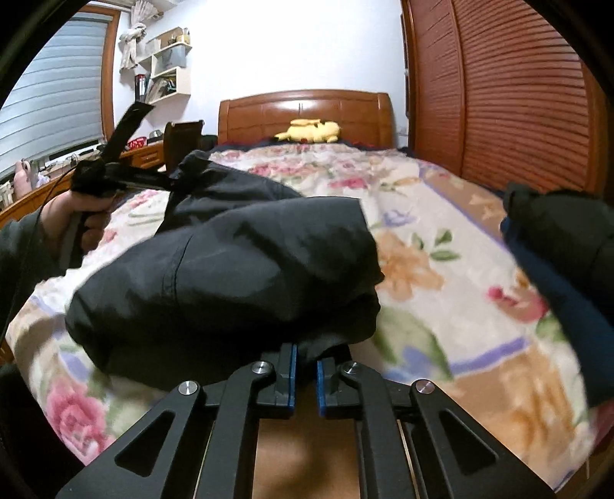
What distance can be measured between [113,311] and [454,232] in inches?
15.07

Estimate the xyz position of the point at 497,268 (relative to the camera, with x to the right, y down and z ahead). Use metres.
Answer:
(0.228, 0.011, 0.217)

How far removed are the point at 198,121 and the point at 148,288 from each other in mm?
1723

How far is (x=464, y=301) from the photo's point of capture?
0.184 metres

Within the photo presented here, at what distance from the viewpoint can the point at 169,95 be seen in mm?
1386

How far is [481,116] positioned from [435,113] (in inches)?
16.62

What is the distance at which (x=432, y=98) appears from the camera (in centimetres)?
89.8

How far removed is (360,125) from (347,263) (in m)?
1.781

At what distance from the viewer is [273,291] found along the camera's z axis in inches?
3.73

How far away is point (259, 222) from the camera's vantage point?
0.102 metres

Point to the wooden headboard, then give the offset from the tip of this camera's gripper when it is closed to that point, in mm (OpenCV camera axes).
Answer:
(307,111), offset (-5, -1125, 1373)

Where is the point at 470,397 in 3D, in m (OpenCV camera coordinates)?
(0.106, 0.090, 0.107)

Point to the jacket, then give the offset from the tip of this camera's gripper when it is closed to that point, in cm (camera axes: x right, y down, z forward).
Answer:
[238, 261], offset (-3.1, -3.5, -3.0)

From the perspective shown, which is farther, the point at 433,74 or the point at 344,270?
the point at 433,74

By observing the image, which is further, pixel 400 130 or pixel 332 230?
pixel 400 130

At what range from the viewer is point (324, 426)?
0.106 metres

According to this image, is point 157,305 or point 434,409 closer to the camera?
point 434,409

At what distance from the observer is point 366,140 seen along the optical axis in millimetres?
1565

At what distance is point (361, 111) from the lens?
1.492 m
